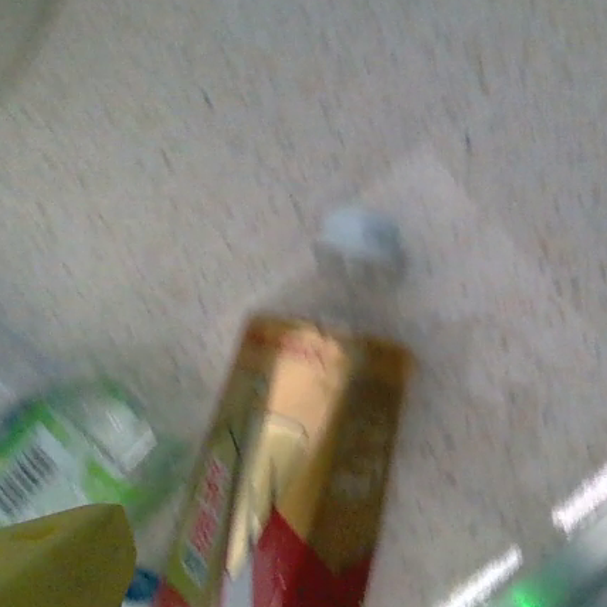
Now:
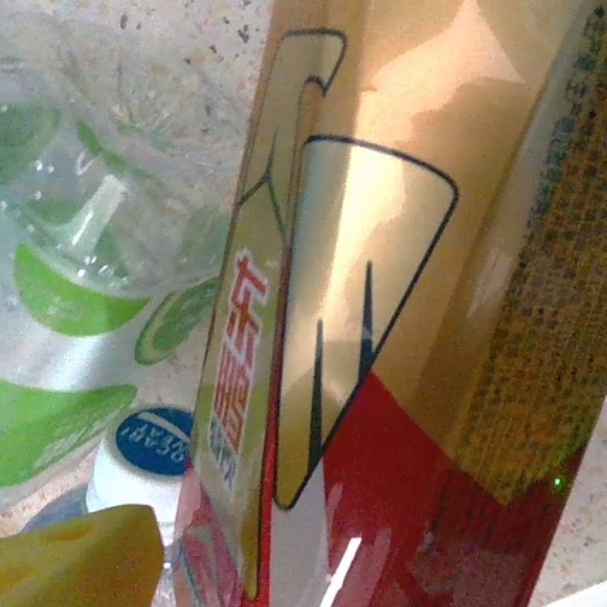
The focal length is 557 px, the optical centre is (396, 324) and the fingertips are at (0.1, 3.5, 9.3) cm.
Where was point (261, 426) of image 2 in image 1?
[222, 545]
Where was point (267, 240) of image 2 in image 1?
[227, 451]
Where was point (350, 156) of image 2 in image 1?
[268, 416]
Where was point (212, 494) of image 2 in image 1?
[182, 590]
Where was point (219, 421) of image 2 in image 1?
[193, 548]
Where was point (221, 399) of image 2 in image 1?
[197, 533]
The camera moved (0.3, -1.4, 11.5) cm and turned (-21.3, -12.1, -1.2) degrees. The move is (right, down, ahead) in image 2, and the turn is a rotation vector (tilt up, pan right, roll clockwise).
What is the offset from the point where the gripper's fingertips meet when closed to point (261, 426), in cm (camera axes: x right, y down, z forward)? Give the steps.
Same point in image 1: (222, 545)
Lens distortion: small
Corrected for the turn = (222, 545) rotated by (21.3, 12.1, 1.2) degrees = (351, 320)
Disparity in y = 320 − 426 = -106 px
Pixels from centre = 320 − 324 = -4 px
Depth = (focal length × move down − pixels from centre × move ahead) ÷ disparity = (557 × (-1.4) − (-4) × 11.5) ÷ (-106) = (-779.8 − (-46)) ÷ (-106) = -733.8 ÷ (-106) = 6.9 cm
Right of the camera = (x − centre x) × depth ÷ focal length = (261 − 396) × 6.9 ÷ 557 = -1.7 cm
Down from the camera = (y − centre y) × depth ÷ focal length = (426 − 324) × 6.9 ÷ 557 = 1.3 cm
From the fingertips = (right, down, depth) − fingertips = (-1.7, 1.3, 6.9) − (0.1, 3.5, 9.3) = (-1.8, -2.2, -2.4) cm
Between the fingers? no
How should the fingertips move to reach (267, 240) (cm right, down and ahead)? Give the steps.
Same point in image 1: (227, 451)
Lens distortion: small
Corrected for the turn = (227, 451) rotated by (21.3, 12.1, 1.2) degrees = (352, 237)
Disparity in x = 352 − 267 = 85 px
Pixels from centre = 352 − 396 = -44 px
Depth = (focal length × move right − pixels from centre × move ahead) ÷ disparity = (557 × 0.3 − (-44) × 11.5) ÷ 85 = (167.1 − (-506)) ÷ 85 = 673.1 ÷ 85 = 7.9 cm
Right of the camera = (x − centre x) × depth ÷ focal length = (267 − 396) × 7.9 ÷ 557 = -1.8 cm
Down from the camera = (y − centre y) × depth ÷ focal length = (240 − 324) × 7.9 ÷ 557 = -1.2 cm
From the fingertips = (right, down, depth) − fingertips = (-1.8, -1.2, 7.9) − (0.1, 3.5, 9.3) = (-1.9, -4.7, -1.4) cm
Between the fingers? no
